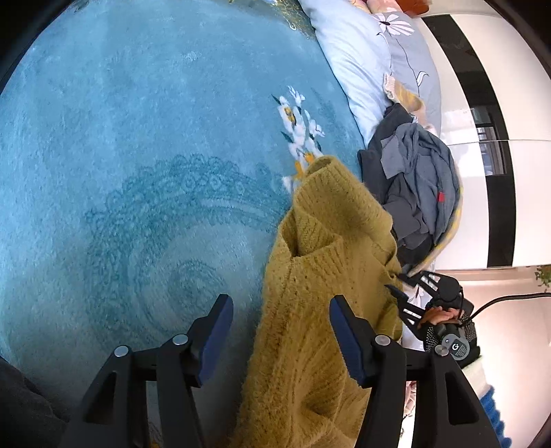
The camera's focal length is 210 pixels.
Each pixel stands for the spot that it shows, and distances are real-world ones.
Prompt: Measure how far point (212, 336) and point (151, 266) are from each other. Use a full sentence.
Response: The real-world distance between point (212, 336) and point (151, 266) is approximately 2.7 inches.

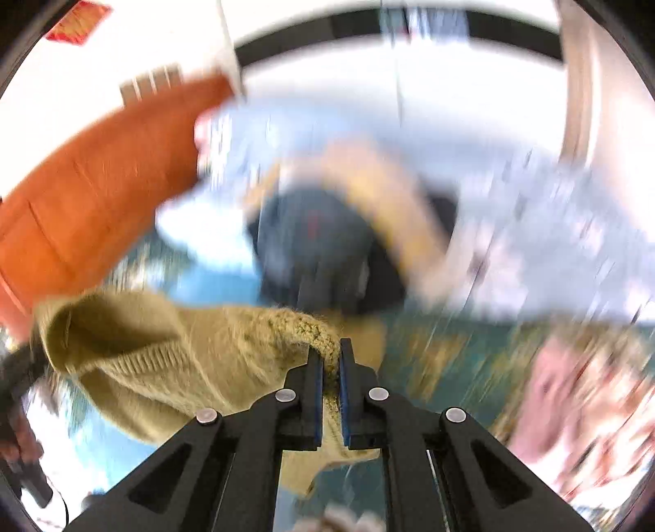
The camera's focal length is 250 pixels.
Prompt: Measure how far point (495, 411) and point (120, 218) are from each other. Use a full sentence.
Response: The real-world distance between point (495, 411) and point (120, 218) is approximately 52.1 inches.

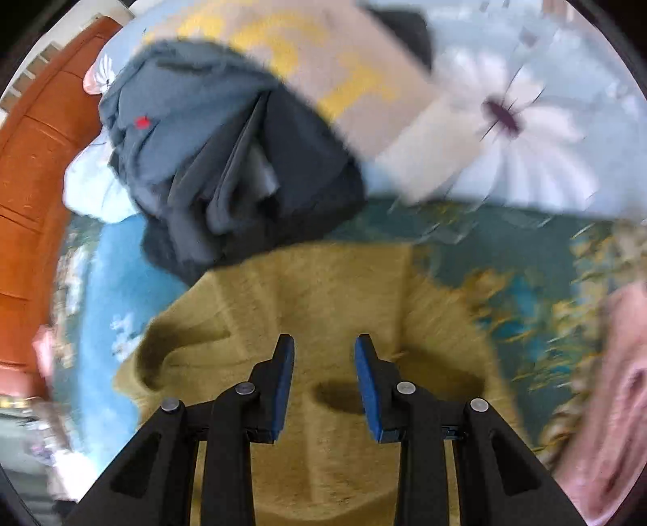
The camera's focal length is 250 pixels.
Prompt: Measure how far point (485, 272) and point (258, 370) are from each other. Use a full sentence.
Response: The real-world distance between point (485, 272) and point (258, 370) is approximately 8.0 inches.

